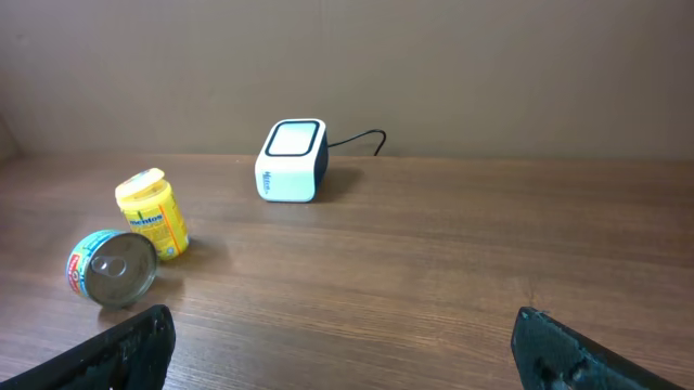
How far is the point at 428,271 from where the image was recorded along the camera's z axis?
14.27 inches

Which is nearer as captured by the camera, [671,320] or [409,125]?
[671,320]

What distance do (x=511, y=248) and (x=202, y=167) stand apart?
55.3 cm

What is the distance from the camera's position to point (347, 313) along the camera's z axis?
32.3 centimetres

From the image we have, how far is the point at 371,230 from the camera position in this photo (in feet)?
1.436

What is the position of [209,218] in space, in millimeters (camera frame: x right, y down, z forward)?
(-191, 35, 500)

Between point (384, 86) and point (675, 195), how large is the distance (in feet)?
1.381

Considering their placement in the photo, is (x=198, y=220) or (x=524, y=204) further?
(x=198, y=220)

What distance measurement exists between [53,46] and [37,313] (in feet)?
2.046

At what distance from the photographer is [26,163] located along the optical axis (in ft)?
2.638

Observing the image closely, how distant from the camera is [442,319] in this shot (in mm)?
308

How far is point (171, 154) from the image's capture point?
2.477ft

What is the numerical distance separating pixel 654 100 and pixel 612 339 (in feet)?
1.337

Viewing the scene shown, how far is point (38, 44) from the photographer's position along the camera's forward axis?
0.724 m

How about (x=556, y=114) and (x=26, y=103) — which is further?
(x=26, y=103)

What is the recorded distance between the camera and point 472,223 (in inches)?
16.89

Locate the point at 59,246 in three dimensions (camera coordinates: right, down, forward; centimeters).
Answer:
(-38.6, 7.1, 47.2)

